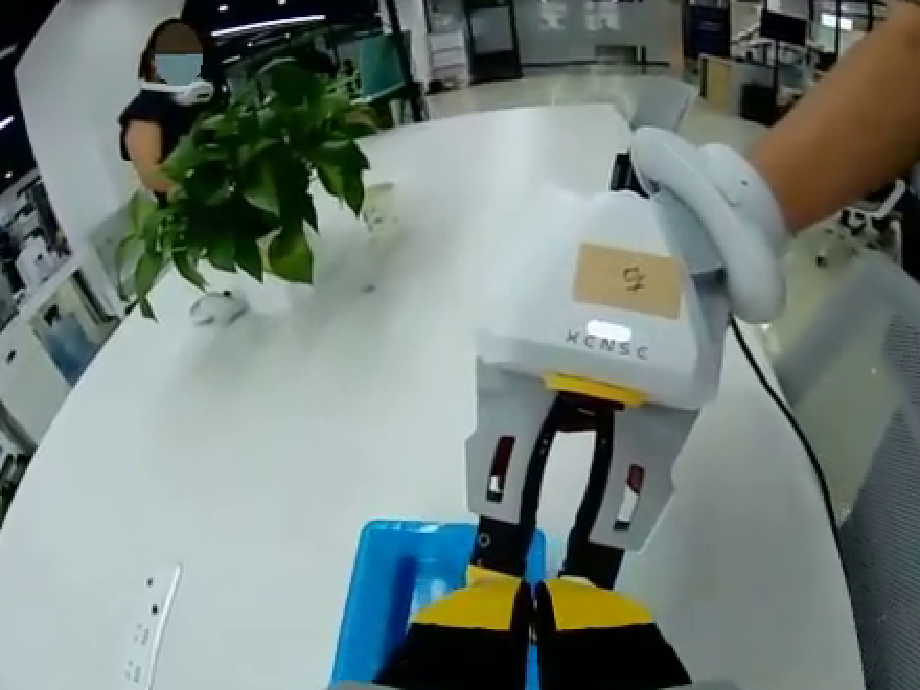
Does nudging the tan sticker @ <619, 279> on its left side, as the camera sees it, move it farther or closer, relative to the potted plant @ <239, 212>?
farther
Would a student be correct in claiming the camera is closer to the potted plant @ <239, 212> than to the tan sticker @ <619, 279>?
no
From the camera's view, the space between the potted plant @ <239, 212> and the tan sticker @ <619, 279> lies on which side of the potted plant @ <239, 212>, right or left?
right
If the rule is 'grab the potted plant @ <239, 212> unless it is farther from the camera than the tan sticker @ <619, 279>', should the potted plant @ <239, 212> be grabbed?
no
